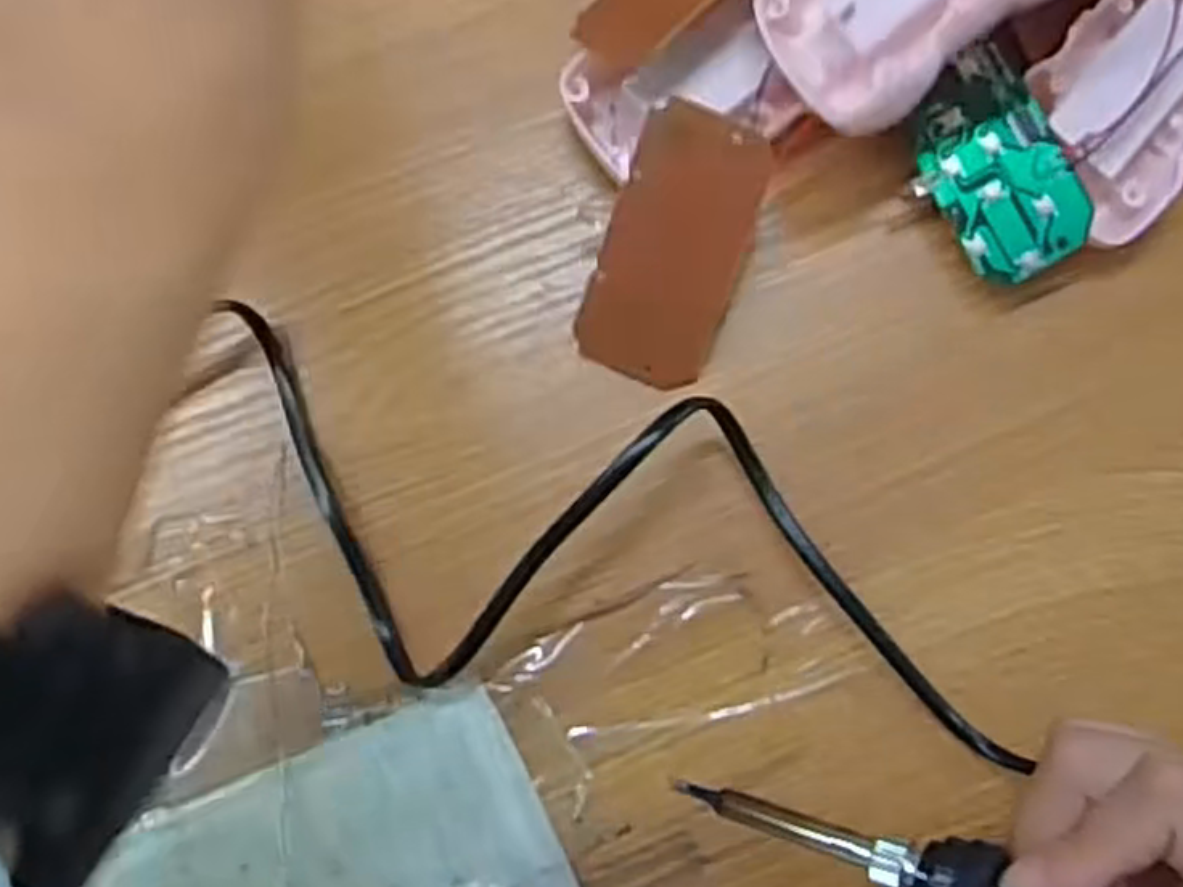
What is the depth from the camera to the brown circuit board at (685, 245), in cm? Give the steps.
Opposite edges: (724, 118), (624, 377)
Actual size parallel to the image plane ≈ 7.8 cm
Apparent size = √((724 - 624)² + (377 - 118)²) = 278 px
Focal length ≈ 1170 px
Depth = focal length × actual size / apparent size = 1170 × 7.8 / 278 = 32.8 cm
